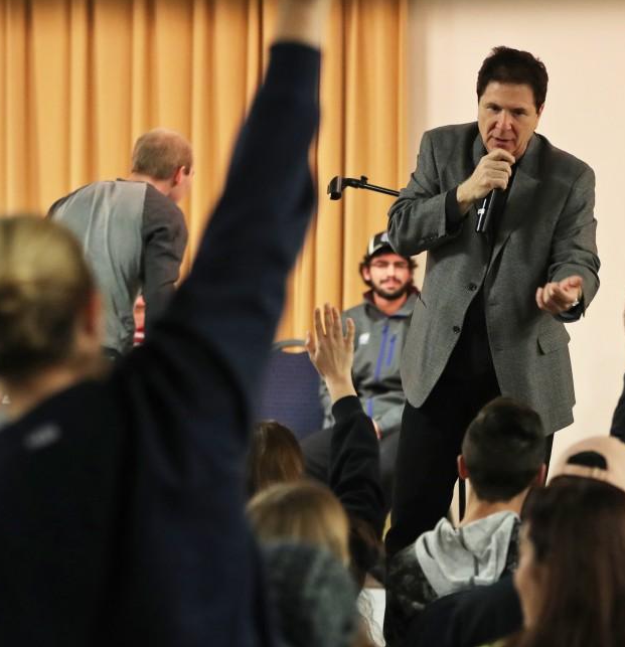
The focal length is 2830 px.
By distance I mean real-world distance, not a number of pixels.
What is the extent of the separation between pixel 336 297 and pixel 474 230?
626 centimetres

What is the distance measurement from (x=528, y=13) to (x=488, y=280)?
6.19 metres

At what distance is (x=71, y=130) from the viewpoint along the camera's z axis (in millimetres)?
13486

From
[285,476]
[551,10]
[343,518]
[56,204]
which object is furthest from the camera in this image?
[551,10]

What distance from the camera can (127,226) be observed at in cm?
820

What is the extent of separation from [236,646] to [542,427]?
3.64m

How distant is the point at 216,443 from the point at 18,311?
0.20 metres

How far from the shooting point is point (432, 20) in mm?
12899

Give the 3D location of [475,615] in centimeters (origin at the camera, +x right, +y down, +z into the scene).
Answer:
(25, 45, 435)

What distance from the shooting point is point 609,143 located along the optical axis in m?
12.6

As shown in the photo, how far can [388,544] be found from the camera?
6456mm

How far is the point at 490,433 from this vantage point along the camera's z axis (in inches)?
212

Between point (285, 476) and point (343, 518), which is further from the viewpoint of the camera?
point (285, 476)

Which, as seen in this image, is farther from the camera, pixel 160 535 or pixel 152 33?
pixel 152 33

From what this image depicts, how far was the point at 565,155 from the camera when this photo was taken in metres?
6.86

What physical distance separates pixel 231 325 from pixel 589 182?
4.41m

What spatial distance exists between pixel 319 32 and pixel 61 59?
35.8 feet

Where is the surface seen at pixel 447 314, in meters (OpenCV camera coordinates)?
(0.32, -0.02, 6.63)

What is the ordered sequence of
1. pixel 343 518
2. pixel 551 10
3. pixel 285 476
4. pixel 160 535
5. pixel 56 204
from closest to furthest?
pixel 160 535 < pixel 343 518 < pixel 285 476 < pixel 56 204 < pixel 551 10

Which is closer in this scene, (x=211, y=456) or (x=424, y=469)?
(x=211, y=456)

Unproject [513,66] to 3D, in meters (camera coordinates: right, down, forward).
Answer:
(0.46, -0.59, 6.50)

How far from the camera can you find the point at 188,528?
2382 millimetres

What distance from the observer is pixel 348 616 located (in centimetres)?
295
